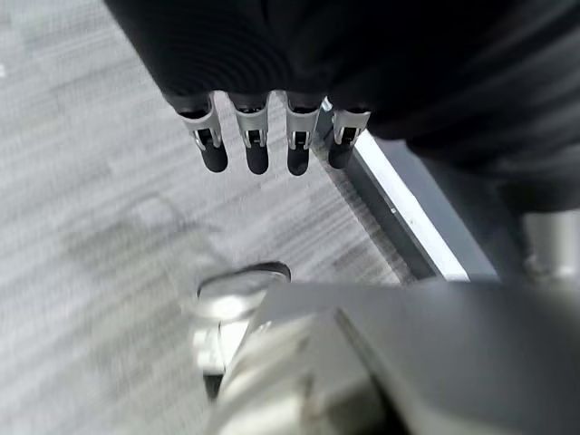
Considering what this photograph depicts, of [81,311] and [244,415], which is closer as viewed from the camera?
[244,415]

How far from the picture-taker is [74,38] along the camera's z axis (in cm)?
61.6

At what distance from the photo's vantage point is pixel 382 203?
580mm

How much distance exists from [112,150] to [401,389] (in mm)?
689

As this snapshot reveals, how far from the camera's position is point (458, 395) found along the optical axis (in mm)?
84

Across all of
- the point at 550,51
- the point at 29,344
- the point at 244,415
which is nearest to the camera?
the point at 550,51

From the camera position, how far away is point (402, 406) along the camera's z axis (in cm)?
8.5

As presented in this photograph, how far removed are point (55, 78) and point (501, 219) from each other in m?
0.82

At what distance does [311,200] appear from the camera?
0.68 metres

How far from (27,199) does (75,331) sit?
0.881ft

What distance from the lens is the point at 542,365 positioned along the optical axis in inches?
3.51

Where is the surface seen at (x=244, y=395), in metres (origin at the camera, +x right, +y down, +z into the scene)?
(-0.018, 0.058, 0.101)

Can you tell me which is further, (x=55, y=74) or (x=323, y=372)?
(x=55, y=74)

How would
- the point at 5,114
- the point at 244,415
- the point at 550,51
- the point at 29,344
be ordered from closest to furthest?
the point at 550,51 → the point at 244,415 → the point at 29,344 → the point at 5,114

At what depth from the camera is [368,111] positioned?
10.3 cm

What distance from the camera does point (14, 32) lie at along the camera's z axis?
586 millimetres

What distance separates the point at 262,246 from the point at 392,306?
516 millimetres

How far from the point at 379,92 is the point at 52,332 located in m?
0.67

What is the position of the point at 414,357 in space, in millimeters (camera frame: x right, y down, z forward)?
(42, 44, 99)

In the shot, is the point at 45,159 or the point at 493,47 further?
the point at 45,159

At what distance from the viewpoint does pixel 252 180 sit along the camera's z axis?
651 mm

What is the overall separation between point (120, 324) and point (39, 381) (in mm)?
153

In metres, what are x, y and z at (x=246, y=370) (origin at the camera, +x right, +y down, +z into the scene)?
(-0.019, 0.054, 0.112)
